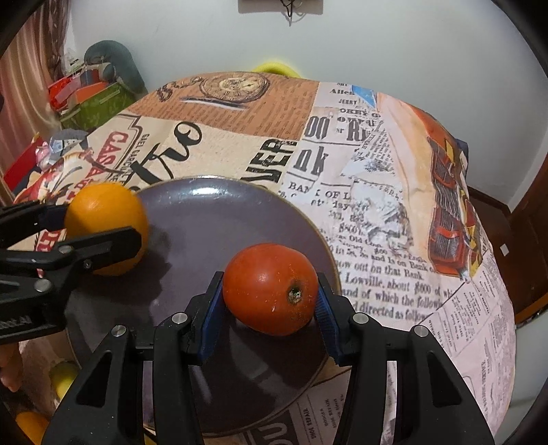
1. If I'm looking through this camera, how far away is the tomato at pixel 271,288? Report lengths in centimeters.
8.6 cm
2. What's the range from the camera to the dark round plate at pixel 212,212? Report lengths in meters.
0.168 m
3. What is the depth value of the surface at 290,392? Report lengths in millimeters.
81 mm
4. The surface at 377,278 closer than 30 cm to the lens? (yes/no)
yes
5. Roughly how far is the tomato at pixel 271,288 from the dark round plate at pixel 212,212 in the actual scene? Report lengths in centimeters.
10.1 cm
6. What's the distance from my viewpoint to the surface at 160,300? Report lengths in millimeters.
124 mm
